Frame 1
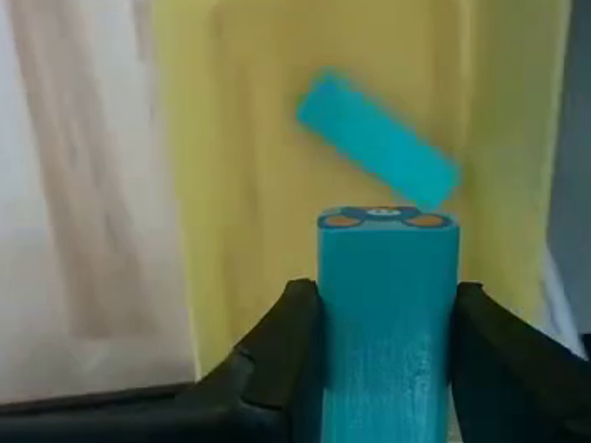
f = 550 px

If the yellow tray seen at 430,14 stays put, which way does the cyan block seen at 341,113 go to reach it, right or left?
right

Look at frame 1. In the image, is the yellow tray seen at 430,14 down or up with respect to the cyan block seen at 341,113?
up

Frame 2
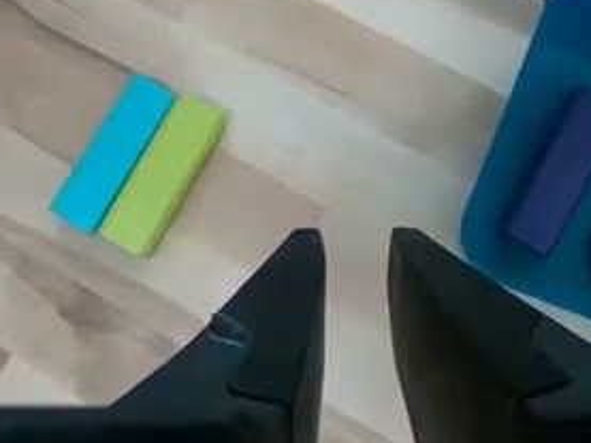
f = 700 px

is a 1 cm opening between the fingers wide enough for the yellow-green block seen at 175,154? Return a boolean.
false

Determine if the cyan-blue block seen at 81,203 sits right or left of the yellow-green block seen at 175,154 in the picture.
left

